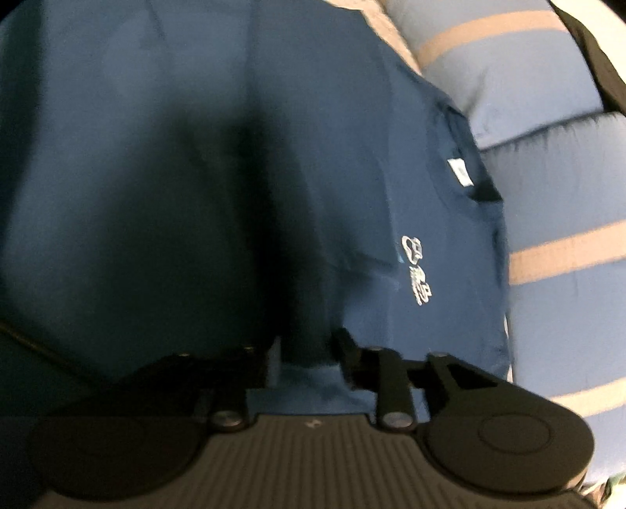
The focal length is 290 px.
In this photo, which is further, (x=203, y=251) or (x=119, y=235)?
(x=203, y=251)

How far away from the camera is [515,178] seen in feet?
1.11

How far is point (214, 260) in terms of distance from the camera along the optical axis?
12.4 cm

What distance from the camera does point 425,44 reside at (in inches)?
15.50

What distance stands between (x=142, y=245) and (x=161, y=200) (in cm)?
2.1

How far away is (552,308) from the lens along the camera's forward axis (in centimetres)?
29.8

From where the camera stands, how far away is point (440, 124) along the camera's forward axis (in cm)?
30.4

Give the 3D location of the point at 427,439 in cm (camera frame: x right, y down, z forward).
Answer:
(2.3, 3.5, 4.7)

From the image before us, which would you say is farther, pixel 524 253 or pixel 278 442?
pixel 524 253

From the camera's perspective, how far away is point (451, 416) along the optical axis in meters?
0.05

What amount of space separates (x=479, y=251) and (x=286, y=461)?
32.5cm

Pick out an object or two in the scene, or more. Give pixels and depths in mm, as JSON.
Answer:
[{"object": "dark blue fleece sweatshirt", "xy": [196, 176], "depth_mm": 121}]

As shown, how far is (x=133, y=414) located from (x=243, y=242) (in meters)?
0.09

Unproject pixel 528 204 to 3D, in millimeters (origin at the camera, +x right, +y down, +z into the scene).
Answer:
(308, -86, 324)

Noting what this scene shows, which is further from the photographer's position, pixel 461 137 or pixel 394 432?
pixel 461 137

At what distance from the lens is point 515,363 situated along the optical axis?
1.114 feet

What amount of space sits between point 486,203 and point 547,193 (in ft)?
0.40

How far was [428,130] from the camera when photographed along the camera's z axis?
0.895ft
